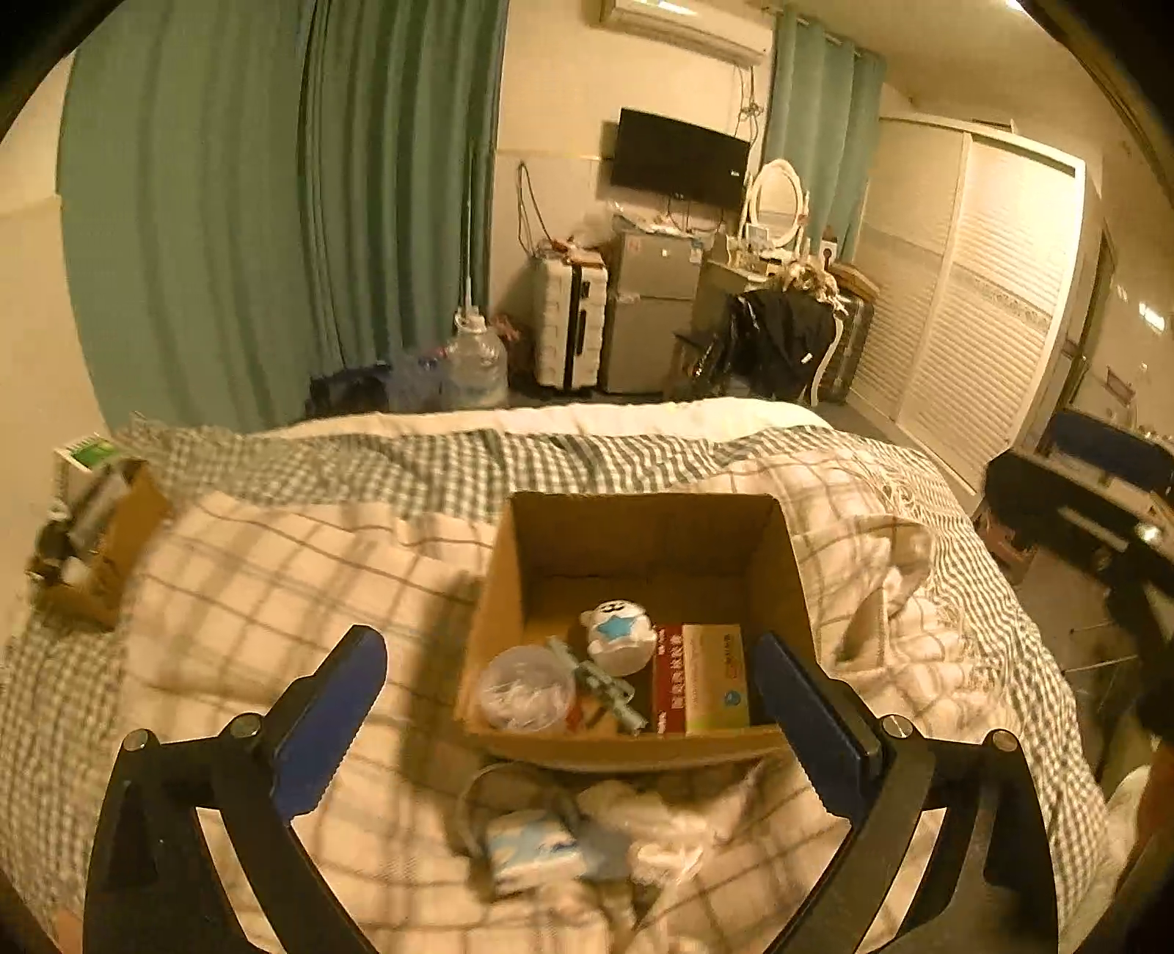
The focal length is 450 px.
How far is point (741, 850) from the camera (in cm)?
21.5
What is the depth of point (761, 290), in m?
1.297
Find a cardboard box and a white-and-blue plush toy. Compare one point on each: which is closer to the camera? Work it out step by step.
Cardboard box: pixel (695, 558), depth ≈ 38.8 cm
White-and-blue plush toy: pixel (621, 637), depth ≈ 31.8 cm
Comparison: 31.8 < 38.8
Closer: white-and-blue plush toy
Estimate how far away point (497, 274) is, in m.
2.018
